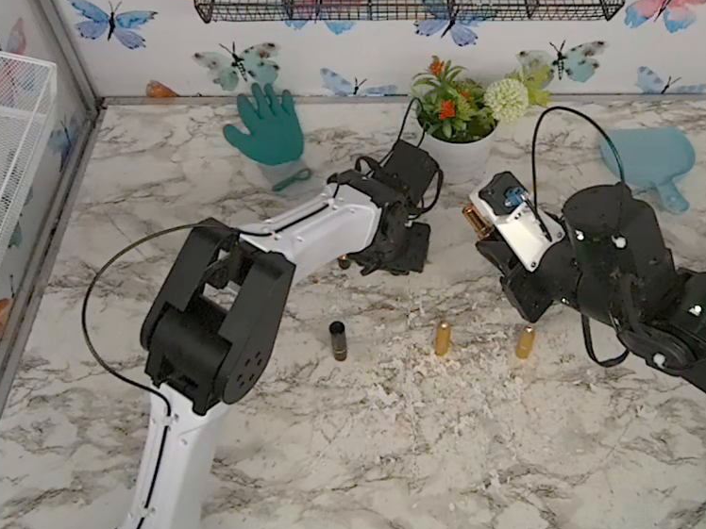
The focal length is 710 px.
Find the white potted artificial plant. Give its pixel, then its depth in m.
(442, 93), 1.007 m
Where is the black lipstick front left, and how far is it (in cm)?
(340, 345), 91.3 cm
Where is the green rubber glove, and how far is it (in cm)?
(273, 140), 118.4 cm
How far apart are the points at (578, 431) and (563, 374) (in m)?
0.07
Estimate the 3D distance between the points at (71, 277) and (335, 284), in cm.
37.7
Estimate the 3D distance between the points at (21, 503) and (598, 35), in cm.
104.6
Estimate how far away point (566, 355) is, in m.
0.94
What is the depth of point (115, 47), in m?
1.18
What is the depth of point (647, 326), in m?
0.56
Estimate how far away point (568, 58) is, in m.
1.21
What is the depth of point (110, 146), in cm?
116.8
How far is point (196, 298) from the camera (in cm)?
59.7
